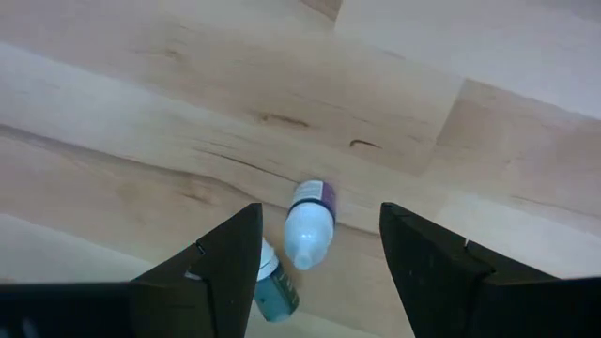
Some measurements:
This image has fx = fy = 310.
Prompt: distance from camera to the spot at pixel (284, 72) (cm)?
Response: 12.4 centimetres

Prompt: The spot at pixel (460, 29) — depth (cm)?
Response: 11.2 centimetres

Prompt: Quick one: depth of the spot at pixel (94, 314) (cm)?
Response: 3.4 centimetres

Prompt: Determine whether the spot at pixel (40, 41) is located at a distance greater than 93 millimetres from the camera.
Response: yes

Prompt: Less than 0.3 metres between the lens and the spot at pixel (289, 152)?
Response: yes

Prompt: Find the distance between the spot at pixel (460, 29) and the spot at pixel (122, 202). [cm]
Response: 16.7 centimetres

